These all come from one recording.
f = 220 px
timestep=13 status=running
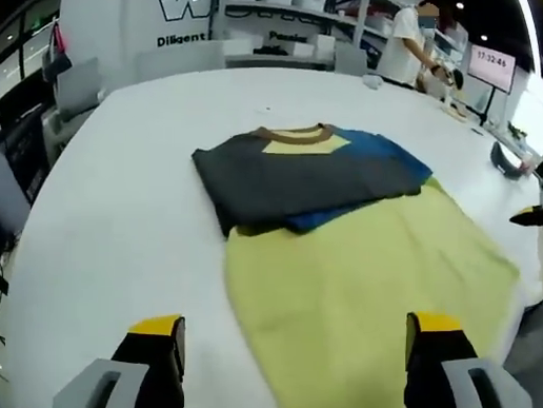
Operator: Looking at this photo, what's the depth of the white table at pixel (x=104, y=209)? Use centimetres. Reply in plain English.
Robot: Around 26.4 centimeters.
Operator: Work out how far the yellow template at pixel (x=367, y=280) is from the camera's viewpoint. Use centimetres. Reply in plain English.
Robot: Estimated at 18.8 centimeters.
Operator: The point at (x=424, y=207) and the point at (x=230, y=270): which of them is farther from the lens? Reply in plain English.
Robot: Probably the point at (x=424, y=207).
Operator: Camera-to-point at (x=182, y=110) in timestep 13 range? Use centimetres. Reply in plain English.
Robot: Looks like 61.3 centimeters.
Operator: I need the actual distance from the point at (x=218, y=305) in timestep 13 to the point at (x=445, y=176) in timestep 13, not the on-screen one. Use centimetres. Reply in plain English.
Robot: Roughly 47.7 centimeters in a straight line.
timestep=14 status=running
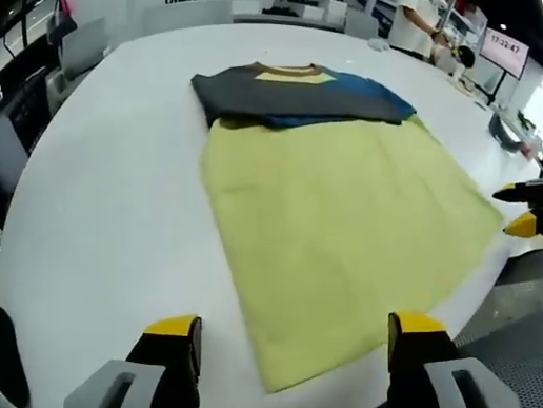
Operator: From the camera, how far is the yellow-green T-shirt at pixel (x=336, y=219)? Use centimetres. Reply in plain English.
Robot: Estimated at 17.2 centimeters.
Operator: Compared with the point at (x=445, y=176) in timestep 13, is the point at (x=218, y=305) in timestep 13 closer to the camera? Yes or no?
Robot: yes
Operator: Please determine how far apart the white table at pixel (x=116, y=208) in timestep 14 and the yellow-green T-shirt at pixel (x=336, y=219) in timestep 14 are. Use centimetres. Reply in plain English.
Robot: It comes to 18.6 centimeters.
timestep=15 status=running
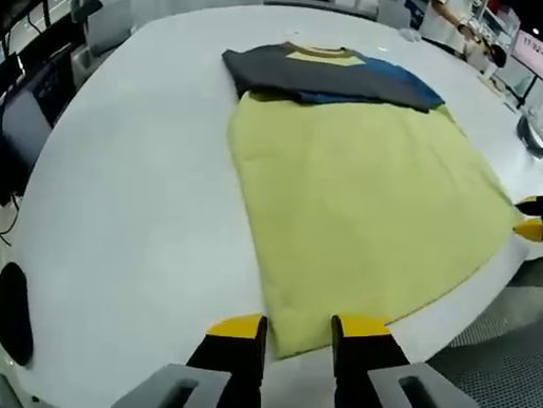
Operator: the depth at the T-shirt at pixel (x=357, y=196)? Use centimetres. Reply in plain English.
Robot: I'd say 16.7 centimeters.
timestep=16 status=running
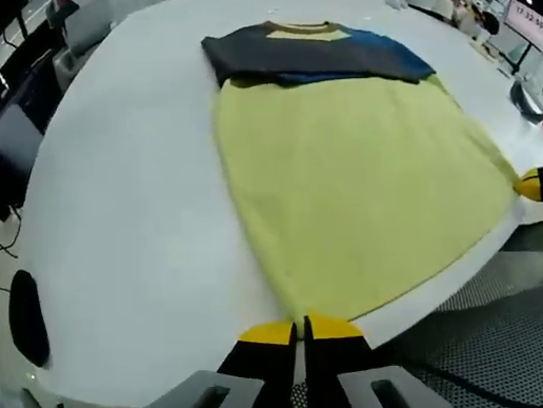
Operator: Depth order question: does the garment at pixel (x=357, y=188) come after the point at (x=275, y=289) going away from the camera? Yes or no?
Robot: yes
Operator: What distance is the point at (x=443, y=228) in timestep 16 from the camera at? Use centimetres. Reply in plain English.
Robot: Close to 15.1 centimeters.
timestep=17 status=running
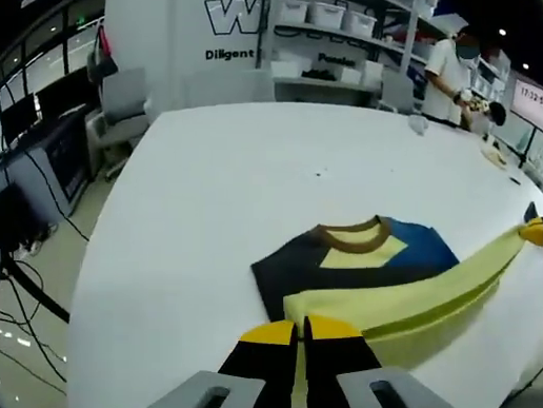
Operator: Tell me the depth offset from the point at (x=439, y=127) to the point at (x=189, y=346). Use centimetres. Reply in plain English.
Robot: Something like -85.9 centimeters.
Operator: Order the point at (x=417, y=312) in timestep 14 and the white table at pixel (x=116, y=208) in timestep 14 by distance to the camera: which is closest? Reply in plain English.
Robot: The nearer one is the point at (x=417, y=312) in timestep 14.
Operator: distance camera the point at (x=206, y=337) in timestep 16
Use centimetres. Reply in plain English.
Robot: It's 12.0 centimeters away.
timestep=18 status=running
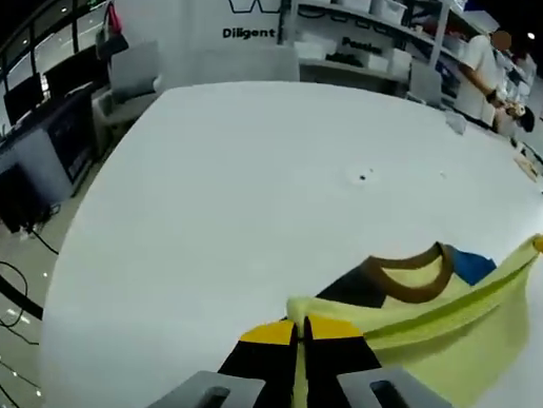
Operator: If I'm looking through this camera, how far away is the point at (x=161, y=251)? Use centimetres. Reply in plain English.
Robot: About 23.3 centimeters.
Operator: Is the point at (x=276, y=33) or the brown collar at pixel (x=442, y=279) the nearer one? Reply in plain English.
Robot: The brown collar at pixel (x=442, y=279) is closer.
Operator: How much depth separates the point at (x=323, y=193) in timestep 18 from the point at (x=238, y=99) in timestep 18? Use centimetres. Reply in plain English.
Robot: by 27.0 centimeters
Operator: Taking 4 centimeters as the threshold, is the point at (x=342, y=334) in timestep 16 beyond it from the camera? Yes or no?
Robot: yes
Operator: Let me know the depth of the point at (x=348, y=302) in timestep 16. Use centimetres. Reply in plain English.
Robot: Approximately 13.0 centimeters.
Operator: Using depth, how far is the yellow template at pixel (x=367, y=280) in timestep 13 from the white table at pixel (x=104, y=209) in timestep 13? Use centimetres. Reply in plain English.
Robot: Looks like 35.4 centimeters.
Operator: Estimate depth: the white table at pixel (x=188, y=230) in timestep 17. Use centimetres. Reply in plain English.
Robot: I'd say 35.3 centimeters.
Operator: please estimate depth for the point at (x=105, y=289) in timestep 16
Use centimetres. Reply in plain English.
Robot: It's about 13.0 centimeters away.
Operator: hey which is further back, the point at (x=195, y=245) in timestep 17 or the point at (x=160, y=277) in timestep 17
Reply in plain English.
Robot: The point at (x=195, y=245) in timestep 17 is the more distant one.
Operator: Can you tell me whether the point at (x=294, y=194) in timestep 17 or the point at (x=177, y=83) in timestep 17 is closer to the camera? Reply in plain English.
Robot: The point at (x=294, y=194) in timestep 17 sits closer.
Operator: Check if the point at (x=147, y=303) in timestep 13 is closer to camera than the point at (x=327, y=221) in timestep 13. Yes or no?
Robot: yes
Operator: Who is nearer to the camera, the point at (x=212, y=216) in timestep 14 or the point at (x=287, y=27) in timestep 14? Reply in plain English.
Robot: The point at (x=212, y=216) in timestep 14 sits closer.
